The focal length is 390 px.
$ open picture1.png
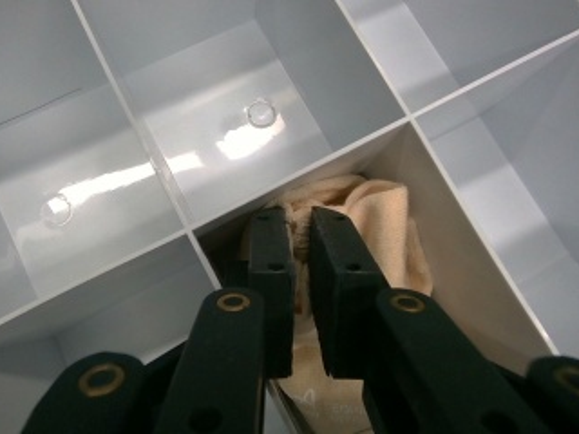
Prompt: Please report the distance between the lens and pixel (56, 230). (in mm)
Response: I'd say 136 mm.

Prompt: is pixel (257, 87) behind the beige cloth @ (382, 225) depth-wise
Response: yes

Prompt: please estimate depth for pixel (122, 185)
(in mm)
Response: Pixel (122, 185) sits about 142 mm away.

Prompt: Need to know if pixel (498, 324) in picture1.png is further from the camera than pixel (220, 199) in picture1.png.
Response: no

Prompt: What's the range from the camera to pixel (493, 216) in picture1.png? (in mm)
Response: Somewhere near 158 mm.

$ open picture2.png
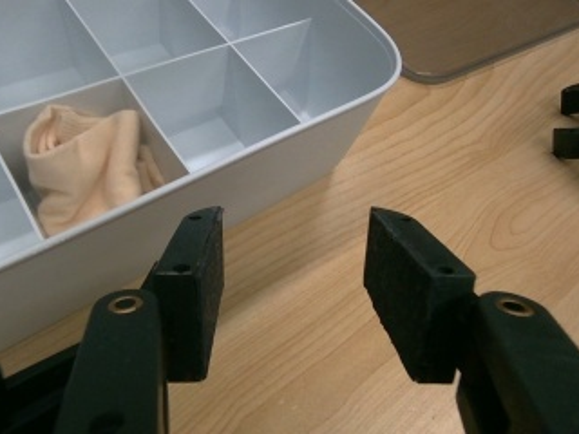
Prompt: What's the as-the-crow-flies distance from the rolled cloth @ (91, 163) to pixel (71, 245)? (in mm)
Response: It comes to 59 mm.

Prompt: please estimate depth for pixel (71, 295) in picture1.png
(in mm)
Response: 89 mm from the camera.

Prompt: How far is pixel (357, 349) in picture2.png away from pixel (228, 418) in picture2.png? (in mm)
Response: Best guess: 71 mm.

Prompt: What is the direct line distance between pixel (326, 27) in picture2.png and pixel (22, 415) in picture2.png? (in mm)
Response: 230 mm or so.

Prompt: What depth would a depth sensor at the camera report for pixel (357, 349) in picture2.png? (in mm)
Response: Maybe 200 mm.

